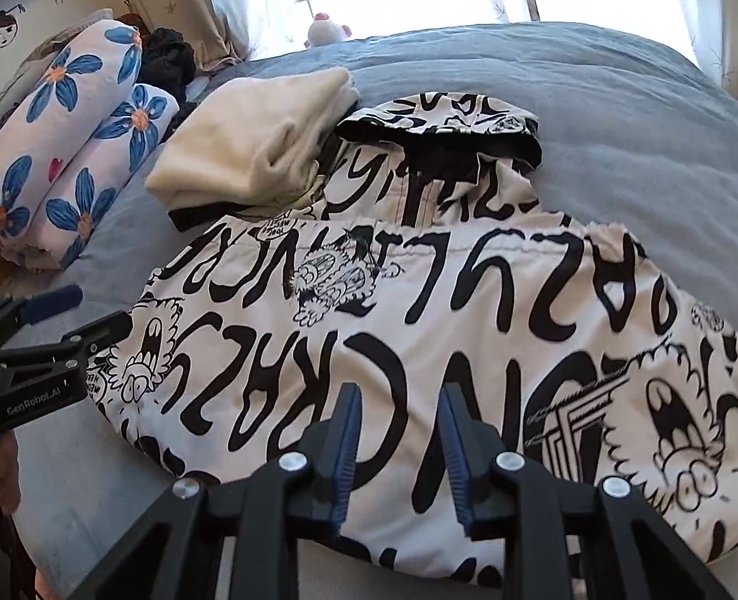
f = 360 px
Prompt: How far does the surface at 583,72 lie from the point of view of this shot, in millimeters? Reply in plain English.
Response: Depth: 520 millimetres.

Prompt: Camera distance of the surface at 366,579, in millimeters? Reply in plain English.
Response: The depth is 189 millimetres.

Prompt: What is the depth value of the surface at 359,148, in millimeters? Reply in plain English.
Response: I'd say 459 millimetres.

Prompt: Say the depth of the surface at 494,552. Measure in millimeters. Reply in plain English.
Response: The surface at 494,552 sits about 158 millimetres away.

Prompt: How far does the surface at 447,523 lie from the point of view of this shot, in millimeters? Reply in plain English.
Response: Roughly 177 millimetres from the viewpoint.

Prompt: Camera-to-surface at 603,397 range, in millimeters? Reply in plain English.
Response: Roughly 202 millimetres.

